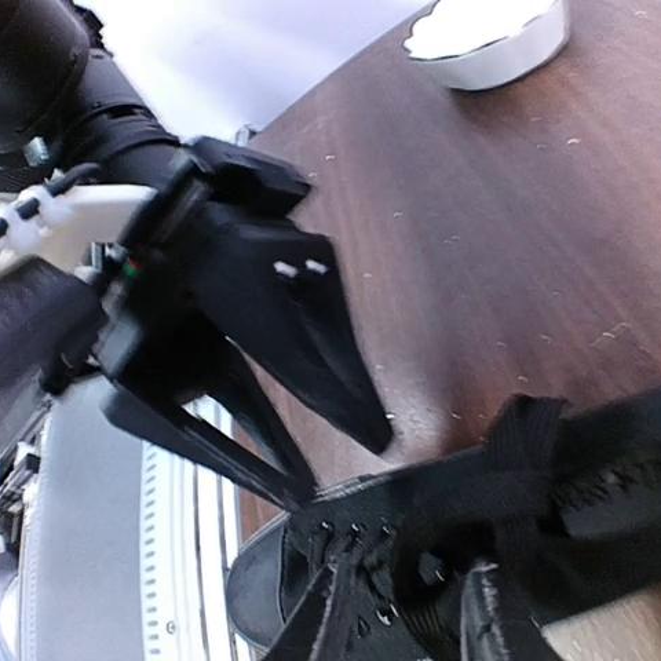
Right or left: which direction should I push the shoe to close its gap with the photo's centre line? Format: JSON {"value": "left"}
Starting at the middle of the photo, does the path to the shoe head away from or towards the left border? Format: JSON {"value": "away from"}
